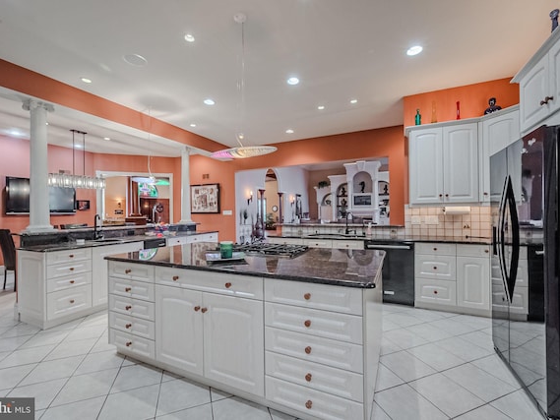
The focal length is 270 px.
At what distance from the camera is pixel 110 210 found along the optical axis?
1146 cm

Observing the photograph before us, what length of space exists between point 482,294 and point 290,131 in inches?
159

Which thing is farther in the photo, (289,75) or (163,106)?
(163,106)

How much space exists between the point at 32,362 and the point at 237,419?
194 cm

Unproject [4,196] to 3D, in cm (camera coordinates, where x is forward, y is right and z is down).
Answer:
(544, -560, -28)

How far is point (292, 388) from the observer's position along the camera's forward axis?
154cm

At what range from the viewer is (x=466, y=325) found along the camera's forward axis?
2922 millimetres

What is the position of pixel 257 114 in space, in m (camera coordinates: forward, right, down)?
(4.45, -0.38, -1.60)

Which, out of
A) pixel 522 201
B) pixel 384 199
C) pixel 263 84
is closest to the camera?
pixel 522 201

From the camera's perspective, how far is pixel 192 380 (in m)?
1.97

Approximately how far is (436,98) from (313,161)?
106 inches

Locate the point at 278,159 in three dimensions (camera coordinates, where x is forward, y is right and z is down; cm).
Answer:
(610, -4, -116)

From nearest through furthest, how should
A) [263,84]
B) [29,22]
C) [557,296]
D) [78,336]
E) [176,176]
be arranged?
[557,296] → [29,22] → [78,336] → [263,84] → [176,176]

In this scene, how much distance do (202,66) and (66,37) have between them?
1.21m

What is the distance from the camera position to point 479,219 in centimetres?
351

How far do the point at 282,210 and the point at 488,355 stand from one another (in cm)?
883

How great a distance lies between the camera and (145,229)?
5.18m

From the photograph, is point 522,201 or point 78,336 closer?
point 522,201

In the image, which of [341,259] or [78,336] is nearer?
[341,259]

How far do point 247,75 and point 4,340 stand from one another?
149 inches

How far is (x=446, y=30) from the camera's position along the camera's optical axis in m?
2.39

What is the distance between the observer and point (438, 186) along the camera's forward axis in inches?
135

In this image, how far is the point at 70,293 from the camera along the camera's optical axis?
3.09 meters
